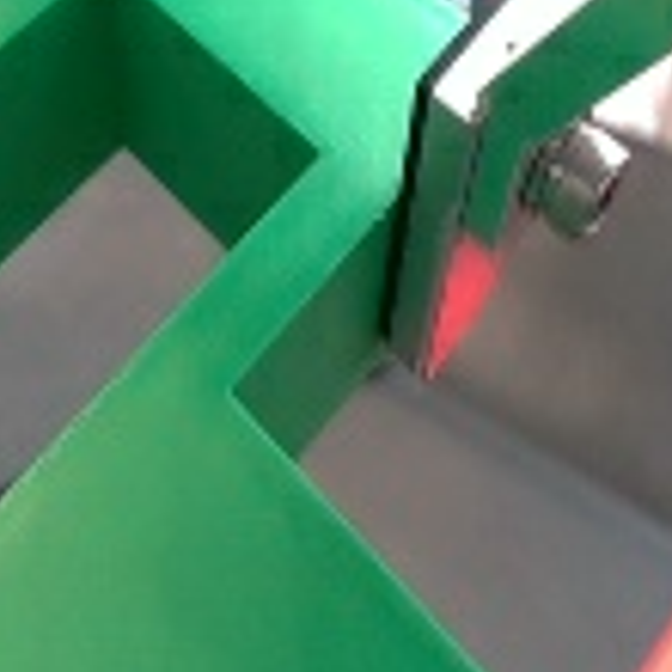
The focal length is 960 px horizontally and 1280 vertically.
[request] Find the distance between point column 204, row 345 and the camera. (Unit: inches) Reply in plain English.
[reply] From the lens, point column 204, row 345 is about 4.1in away.
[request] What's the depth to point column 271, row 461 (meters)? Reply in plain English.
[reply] Along the camera's viewing axis, point column 271, row 461 is 0.098m out.
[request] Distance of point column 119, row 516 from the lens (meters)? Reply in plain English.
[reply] In camera coordinates, point column 119, row 516 has a depth of 0.093m.
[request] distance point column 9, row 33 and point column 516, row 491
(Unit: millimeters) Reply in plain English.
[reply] The vector from point column 9, row 33 to point column 516, row 491 has a length of 442mm.
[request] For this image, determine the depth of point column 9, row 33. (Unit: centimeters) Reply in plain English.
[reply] The range from the camera to point column 9, row 33 is 12.1cm.
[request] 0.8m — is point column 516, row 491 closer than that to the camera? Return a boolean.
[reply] True
